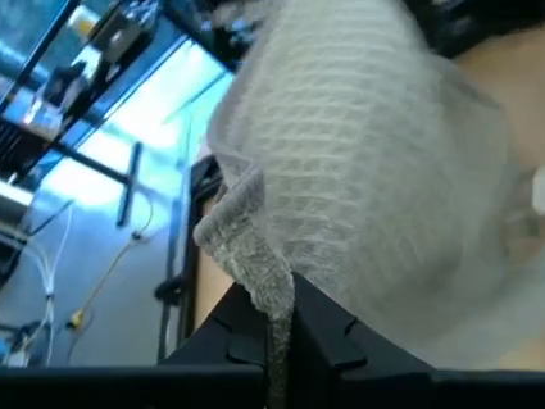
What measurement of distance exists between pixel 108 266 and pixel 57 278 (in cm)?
98.3

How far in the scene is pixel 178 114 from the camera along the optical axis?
10.562 feet

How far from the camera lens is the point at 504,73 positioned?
44.2 centimetres

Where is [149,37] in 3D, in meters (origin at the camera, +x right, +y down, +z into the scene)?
(-0.527, -0.711, 1.741)

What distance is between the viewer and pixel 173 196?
2.742 metres

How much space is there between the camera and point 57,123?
218.2cm

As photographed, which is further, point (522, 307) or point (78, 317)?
point (78, 317)

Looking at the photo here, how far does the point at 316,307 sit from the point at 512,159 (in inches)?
15.24

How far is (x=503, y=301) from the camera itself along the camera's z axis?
0.342 metres

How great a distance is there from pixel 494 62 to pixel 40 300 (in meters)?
4.135

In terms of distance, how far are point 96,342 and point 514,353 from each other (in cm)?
281.9

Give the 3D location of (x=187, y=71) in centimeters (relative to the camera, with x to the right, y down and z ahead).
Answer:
(-70.3, -110.0, 339.9)

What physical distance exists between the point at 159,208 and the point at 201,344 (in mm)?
2873

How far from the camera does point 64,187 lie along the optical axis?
457.2cm

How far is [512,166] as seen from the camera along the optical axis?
395 millimetres

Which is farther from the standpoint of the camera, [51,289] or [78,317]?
[51,289]

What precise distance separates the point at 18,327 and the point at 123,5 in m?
2.927

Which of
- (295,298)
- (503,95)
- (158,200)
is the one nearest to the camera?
(295,298)

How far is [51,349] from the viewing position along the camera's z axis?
310.0 cm

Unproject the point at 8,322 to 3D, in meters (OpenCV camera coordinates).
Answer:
(-2.716, 1.214, 3.990)

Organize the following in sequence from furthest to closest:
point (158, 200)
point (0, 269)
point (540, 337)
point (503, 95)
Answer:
point (0, 269) > point (158, 200) > point (503, 95) > point (540, 337)

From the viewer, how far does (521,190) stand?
381 mm
